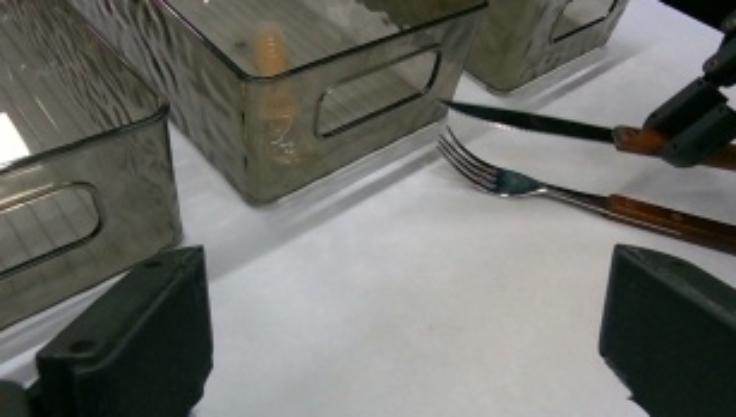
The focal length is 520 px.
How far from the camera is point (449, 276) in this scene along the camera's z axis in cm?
25.2

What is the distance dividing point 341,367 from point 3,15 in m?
0.321

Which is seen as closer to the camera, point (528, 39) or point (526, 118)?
point (526, 118)

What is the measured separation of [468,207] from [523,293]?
0.192 feet

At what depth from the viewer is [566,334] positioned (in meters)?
0.238

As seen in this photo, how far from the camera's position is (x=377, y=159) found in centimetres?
30.2

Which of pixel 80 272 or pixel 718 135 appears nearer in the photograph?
pixel 80 272

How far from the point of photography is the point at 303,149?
25.4 cm

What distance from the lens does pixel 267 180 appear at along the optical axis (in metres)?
0.251

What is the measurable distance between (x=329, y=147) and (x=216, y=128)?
2.19 inches

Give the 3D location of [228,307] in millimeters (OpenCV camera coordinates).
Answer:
(-60, 43, 223)

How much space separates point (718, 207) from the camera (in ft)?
1.043

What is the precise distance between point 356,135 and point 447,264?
83mm

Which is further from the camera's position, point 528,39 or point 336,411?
point 528,39

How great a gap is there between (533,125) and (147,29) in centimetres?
20.5

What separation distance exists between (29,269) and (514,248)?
0.216 meters

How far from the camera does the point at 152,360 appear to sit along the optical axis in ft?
0.239

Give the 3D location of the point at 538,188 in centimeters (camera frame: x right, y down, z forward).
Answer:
(9.7, -1.1, 29.7)

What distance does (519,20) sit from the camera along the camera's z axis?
1.073 ft

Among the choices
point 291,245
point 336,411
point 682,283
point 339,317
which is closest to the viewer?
point 682,283

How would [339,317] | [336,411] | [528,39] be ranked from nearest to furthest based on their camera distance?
[336,411]
[339,317]
[528,39]

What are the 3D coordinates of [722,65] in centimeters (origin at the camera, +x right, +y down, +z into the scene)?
(18.7, -7.5, 27.7)

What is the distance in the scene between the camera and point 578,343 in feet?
0.774
